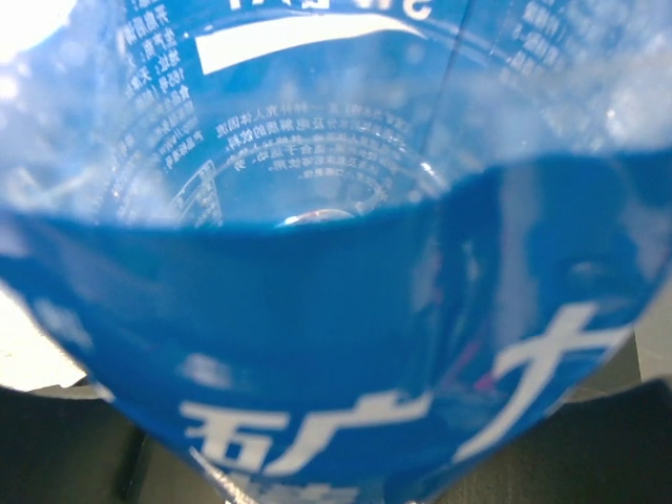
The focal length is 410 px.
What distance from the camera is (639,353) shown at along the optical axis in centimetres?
31.3
